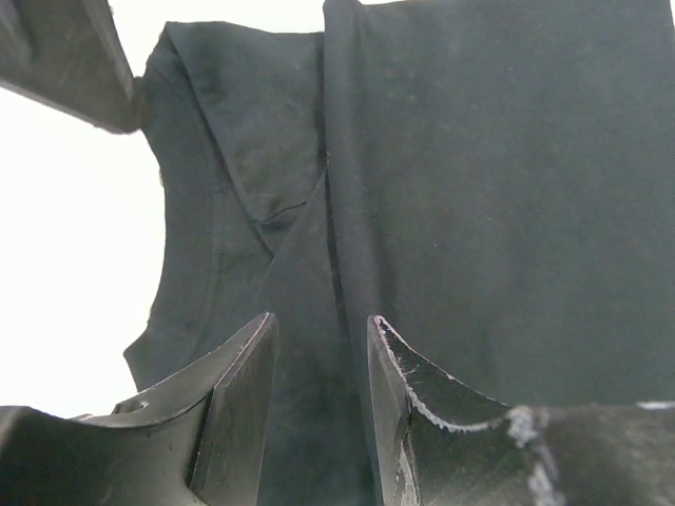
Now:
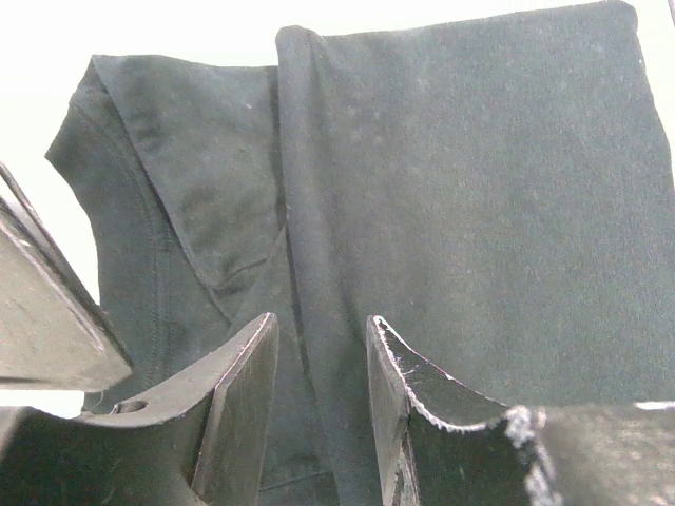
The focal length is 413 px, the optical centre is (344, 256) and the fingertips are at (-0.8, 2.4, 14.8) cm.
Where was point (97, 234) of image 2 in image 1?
[164, 177]
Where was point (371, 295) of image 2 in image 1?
[399, 237]
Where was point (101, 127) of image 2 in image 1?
[171, 84]
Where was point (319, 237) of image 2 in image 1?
[354, 183]
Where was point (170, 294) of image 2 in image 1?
[222, 229]
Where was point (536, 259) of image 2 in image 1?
[553, 210]
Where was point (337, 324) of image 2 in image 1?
[368, 259]
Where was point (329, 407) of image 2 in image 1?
[361, 333]
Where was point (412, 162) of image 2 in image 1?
[442, 119]
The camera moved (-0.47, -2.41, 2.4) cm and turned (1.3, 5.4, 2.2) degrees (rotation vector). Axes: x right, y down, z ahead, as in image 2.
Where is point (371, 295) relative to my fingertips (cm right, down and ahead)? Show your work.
In image 1: (399, 237)
Lens distortion: small
Corrected for the turn = (399, 237) rotated by (-1.3, -5.4, -2.2) degrees = (359, 245)
Disparity in y = 245 - 295 = -50 px
Pixels from centre = 245 - 256 = -11 px
Depth = (focal length × move down - pixels from centre × move ahead) / disparity = (413 × (-2.41) - (-11) × 2.4) / (-50) = (-995.33 - (-26.4)) / (-50) = -968.93 / (-50) = 19.4 cm
Right of the camera = (x - centre x) × depth / focal length = (371 - 344) × 19.4 / 413 = 1.3 cm
Down from the camera = (y - centre y) × depth / focal length = (295 - 256) × 19.4 / 413 = 1.8 cm
From the fingertips = (right, down, depth) - fingertips = (1.3, 1.8, 19.4) - (-0.8, 2.4, 14.8) = (2.1, -0.6, 4.6) cm
Between the fingers? no
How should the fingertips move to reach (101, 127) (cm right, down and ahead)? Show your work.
In image 1: (171, 84)
Lens distortion: small
Corrected for the turn = (171, 84) rotated by (-1.3, -5.4, -2.2) degrees = (118, 95)
Disparity in y = 95 - 127 = -32 px
Pixels from centre = 95 - 256 = -161 px
Depth = (focal length × move down - pixels from centre × move ahead) / disparity = (413 × (-2.41) - (-161) × 2.4) / (-32) = (-995.33 - (-386.4)) / (-32) = -608.93 / (-32) = 19.0 cm
Right of the camera = (x - centre x) × depth / focal length = (101 - 344) × 19.0 / 413 = -11.2 cm
Down from the camera = (y - centre y) × depth / focal length = (127 - 256) × 19.0 / 413 = -5.9 cm
From the fingertips = (right, down, depth) - fingertips = (-11.2, -5.9, 19.0) - (-0.8, 2.4, 14.8) = (-10.4, -8.3, 4.2) cm
Between the fingers? no
